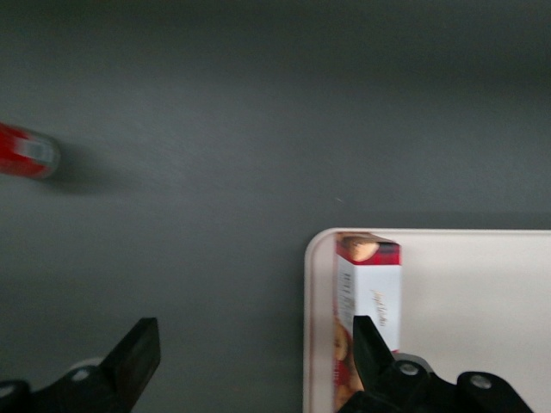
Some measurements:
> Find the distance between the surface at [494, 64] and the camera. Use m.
It's 0.357 m away.
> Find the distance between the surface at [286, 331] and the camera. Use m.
It's 0.357 m away.
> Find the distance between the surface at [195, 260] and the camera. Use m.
It's 0.349 m away.
